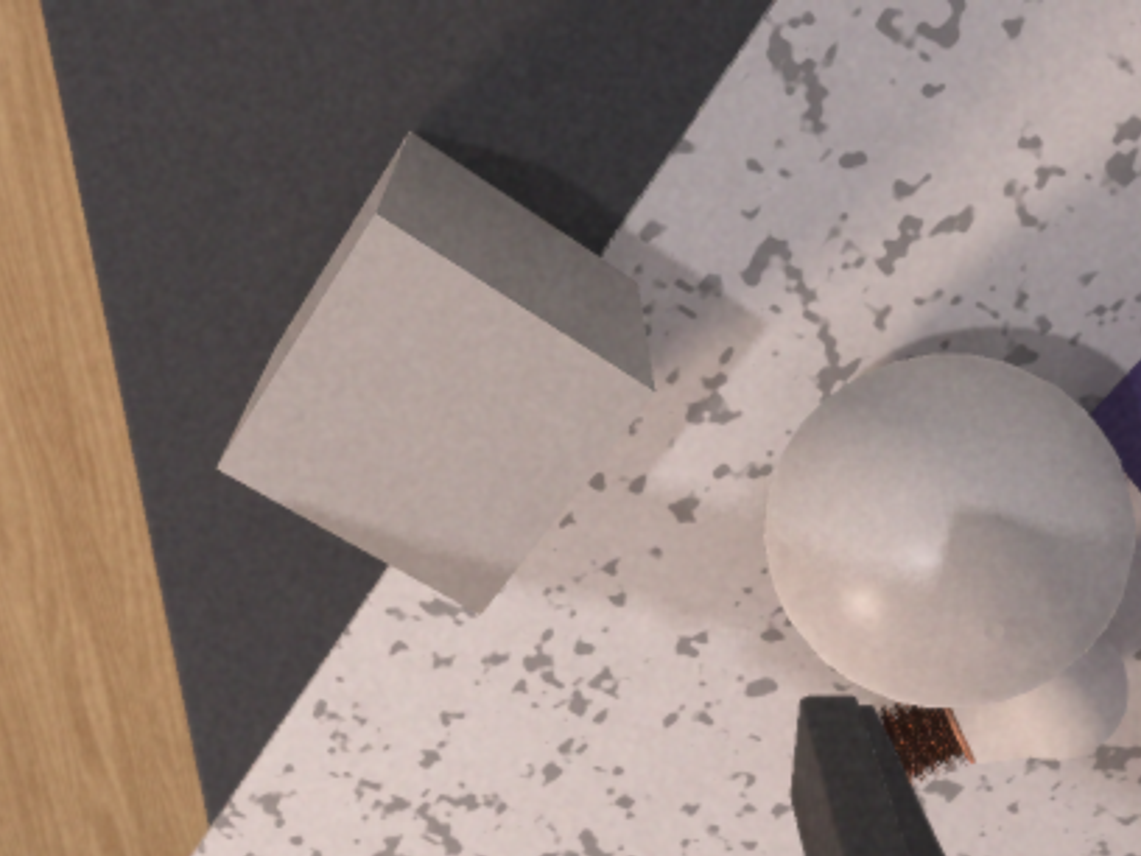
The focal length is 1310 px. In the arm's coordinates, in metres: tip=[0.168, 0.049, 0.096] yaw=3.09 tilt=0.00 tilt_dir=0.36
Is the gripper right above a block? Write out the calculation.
Block: at (446, 381)
Spot straight below the gripper: (414, 469)
Offset right in the picture ≈ 0.005 m
Offset up in the picture ≈ 0.014 m
Picture right, in the arm's axes = (cos(yaw), sin(yaw)) = (cos(3.09), sin(3.09)) = (-0.999, 0.052)
Picture up, in the arm's axes = (-sin(yaw), cos(yaw)) = (-0.052, -0.999)
Move = offset right × picture right + offset up × picture up = 0.005 × (-0.999, 0.052) + 0.014 × (-0.052, -0.999) = (-0.006, -0.014) m
Goal = tip + move = (0.168, 0.049) + (-0.006, -0.014) = (0.162, 0.035) m
Distance to move = √((-0.006)² + (-0.014)²) = 0.015 m
Lined up (within 0.02 m)? 0.015 < 0.02, so yes
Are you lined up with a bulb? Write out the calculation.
Bulb: at (1019, 723)
Spot straight below the gripper: (414, 469)
Offset right in the picture ≈ 0.102 m
Offset up in the picture ≈ -0.064 m
Picture right, in the arm's axes = (cos(yaw), sin(yaw)) = (cos(3.09), sin(3.09)) = (-0.999, 0.052)
Picture up, in the arm's axes = (-sin(yaw), cos(yaw)) = (-0.052, -0.999)
Move = offset right × picture right + offset up × picture up = 0.102 × (-0.999, 0.052) + (-0.064) × (-0.052, -0.999) = (-0.099, 0.069) m
Goal = tip + move = (0.168, 0.049) + (-0.099, 0.069) = (0.069, 0.118) m
Distance to move = √((-0.099)² + 0.069²) = 0.121 m
Lined up (within 0.02 m)? 0.121 ≥ 0.02, so no
